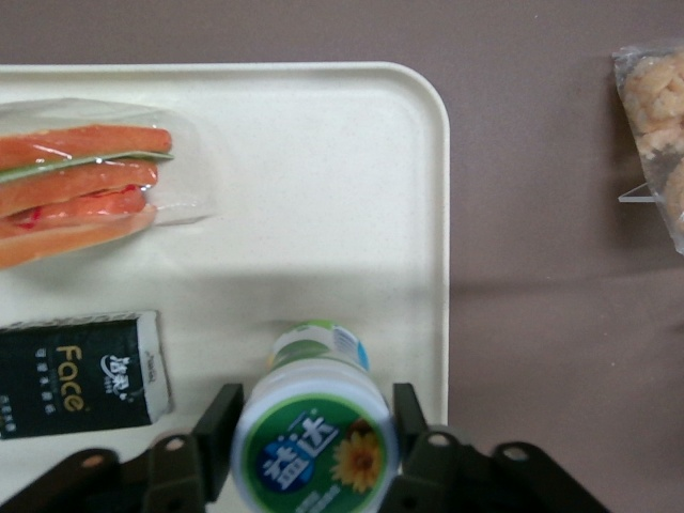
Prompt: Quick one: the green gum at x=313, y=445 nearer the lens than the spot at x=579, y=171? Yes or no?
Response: Yes

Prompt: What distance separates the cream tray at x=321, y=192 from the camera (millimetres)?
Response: 214 millimetres

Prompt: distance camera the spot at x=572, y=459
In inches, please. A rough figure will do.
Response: 9 inches

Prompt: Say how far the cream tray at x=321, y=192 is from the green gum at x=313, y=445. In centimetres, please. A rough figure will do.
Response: 13 centimetres

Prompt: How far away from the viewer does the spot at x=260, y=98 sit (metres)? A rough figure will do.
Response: 0.21 metres

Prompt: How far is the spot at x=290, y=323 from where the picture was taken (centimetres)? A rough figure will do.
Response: 22 centimetres

